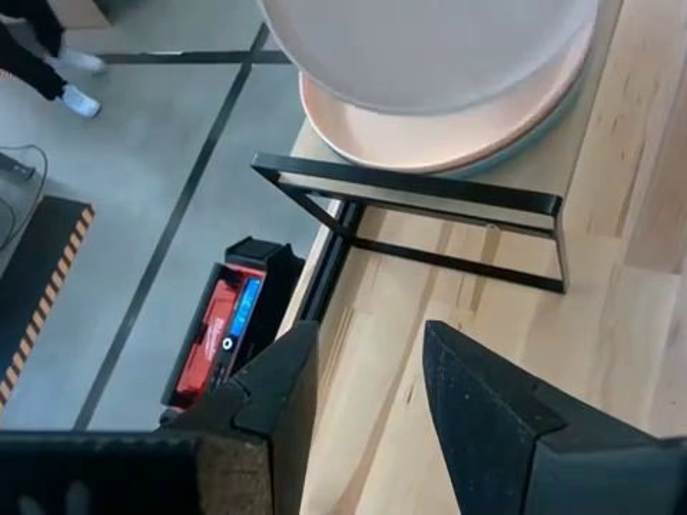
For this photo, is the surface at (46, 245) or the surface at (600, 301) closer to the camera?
surface at (600, 301)
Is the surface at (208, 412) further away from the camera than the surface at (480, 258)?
Nope.
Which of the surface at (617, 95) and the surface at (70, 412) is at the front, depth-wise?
surface at (617, 95)
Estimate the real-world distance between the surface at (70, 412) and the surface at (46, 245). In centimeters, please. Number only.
89.3
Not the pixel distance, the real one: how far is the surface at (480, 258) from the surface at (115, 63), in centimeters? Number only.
285.8
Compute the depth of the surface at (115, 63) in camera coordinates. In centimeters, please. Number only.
262.5
